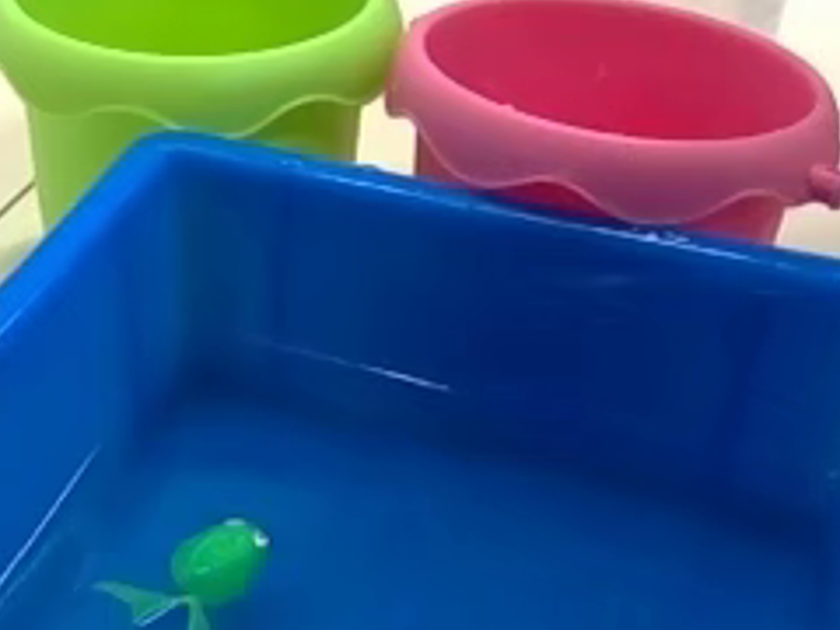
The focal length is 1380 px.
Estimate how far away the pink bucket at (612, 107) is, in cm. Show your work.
True size ≈ 10.9 cm
Edge pixels: (397, 65), (839, 153)
Size in the image = √((839 - 397)² + (153 - 65)²) = 451 px
Depth = focal length · true size / size in the image = 1380 · 10.9 / 451 = 33.4 cm
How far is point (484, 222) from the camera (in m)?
0.315
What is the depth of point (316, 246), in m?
0.330
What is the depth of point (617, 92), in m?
0.391
